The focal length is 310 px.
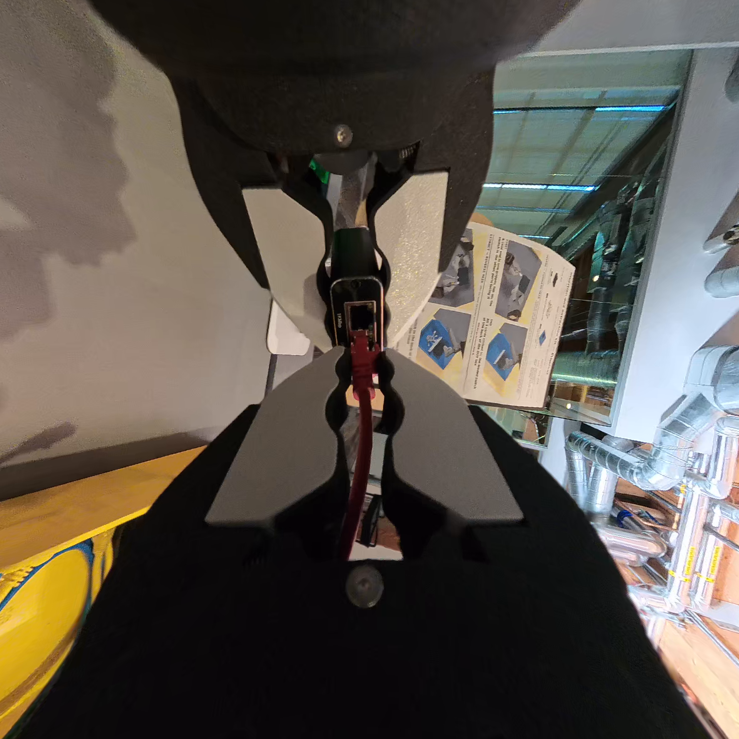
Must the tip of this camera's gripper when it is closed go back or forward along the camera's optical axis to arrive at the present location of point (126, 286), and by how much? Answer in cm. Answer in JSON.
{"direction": "forward", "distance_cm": 13.9}

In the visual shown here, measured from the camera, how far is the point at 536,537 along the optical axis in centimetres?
6.0

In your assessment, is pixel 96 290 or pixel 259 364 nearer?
pixel 96 290

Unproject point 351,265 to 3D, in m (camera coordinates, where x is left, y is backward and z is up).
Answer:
(0.008, -0.133, 0.045)

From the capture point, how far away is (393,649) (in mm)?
43

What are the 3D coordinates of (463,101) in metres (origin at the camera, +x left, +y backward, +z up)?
(-0.028, -0.092, 0.079)

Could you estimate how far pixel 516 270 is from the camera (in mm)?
523

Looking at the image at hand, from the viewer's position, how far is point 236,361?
0.456 metres

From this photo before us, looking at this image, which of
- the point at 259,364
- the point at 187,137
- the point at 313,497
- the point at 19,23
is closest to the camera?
the point at 313,497

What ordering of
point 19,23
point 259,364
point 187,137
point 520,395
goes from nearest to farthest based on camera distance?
point 187,137 → point 19,23 → point 259,364 → point 520,395

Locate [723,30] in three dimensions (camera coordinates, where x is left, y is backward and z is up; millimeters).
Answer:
(-2434, -2134, 2336)

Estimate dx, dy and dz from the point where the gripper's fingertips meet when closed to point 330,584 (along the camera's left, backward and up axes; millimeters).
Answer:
(5, 95, -42)

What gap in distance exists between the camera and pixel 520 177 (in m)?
4.771

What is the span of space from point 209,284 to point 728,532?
3740 millimetres

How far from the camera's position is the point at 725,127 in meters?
2.249

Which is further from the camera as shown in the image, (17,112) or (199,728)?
(17,112)

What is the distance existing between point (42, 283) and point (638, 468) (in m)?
3.269

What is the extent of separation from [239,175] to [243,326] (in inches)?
15.10

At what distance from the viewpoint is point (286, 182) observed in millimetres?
106

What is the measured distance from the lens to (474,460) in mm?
76

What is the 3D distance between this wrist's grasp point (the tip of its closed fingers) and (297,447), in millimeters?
72

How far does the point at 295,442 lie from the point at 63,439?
295 mm

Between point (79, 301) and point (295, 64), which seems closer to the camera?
point (295, 64)

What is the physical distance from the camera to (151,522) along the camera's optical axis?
63mm

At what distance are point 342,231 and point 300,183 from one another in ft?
0.168

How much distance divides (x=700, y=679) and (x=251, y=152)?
346.7 centimetres

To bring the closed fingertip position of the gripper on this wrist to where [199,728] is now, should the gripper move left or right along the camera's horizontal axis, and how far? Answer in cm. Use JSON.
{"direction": "left", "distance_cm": 1.9}
